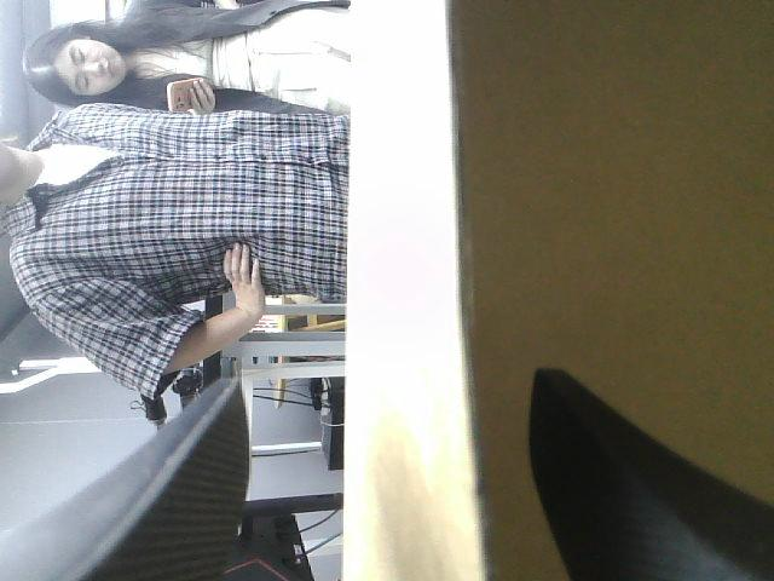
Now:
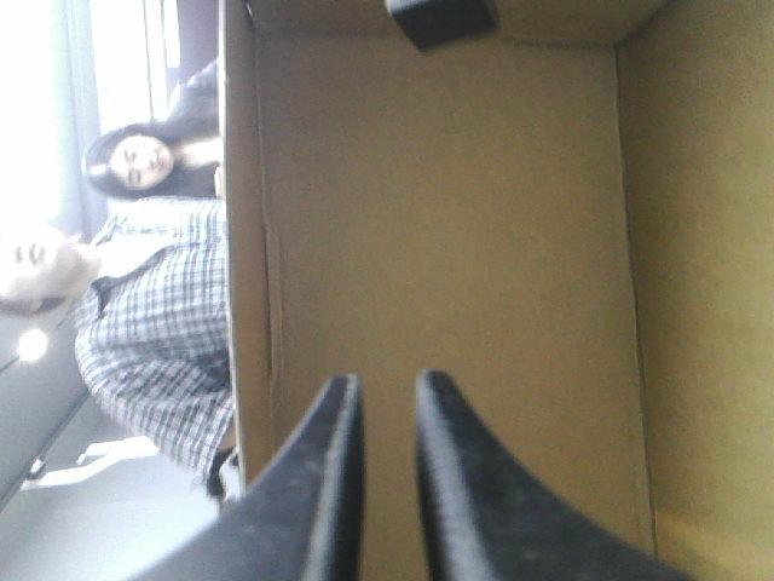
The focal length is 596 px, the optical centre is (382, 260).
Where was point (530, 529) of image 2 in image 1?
on the gripper
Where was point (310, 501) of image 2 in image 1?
on the gripper
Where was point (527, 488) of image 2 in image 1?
on the gripper
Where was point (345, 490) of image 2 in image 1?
on the gripper
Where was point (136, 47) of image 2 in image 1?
out of view
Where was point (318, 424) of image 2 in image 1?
on the gripper
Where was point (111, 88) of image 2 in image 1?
out of view
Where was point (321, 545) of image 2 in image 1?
on the gripper
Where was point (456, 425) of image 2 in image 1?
on the gripper
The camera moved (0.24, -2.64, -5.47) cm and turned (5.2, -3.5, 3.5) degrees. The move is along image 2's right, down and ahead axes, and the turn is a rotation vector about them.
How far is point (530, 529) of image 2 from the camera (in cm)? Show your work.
Match in image 1: it moves with the camera, so can't triangulate
Depth by eye: about 6.7 cm
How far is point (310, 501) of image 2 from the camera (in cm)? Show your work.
Match in image 1: it moves with the camera, so can't triangulate
Depth by eye: about 7.4 cm
